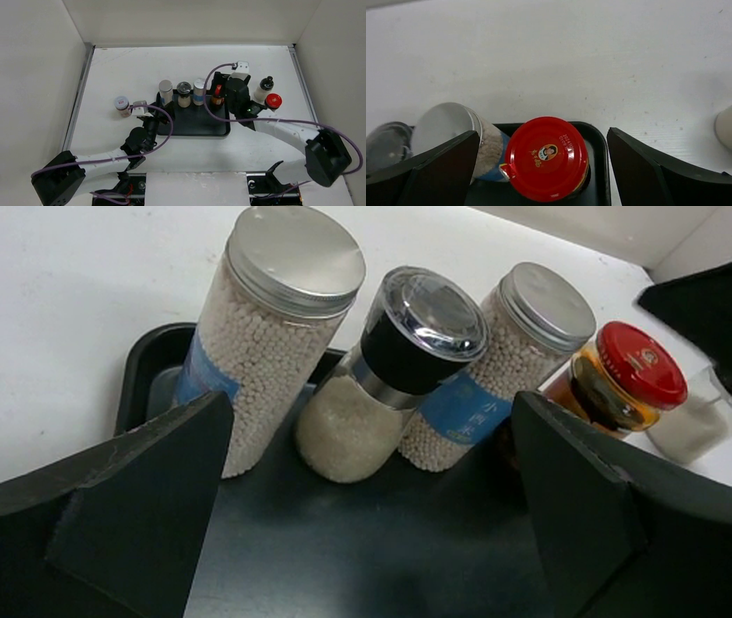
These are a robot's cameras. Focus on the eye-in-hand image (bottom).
| measured fingertip distance to the squat grinder near [402, 356] | 11.3 cm |
| the taller bead-filled jar near [279, 314] fingertip range | 8.1 cm |
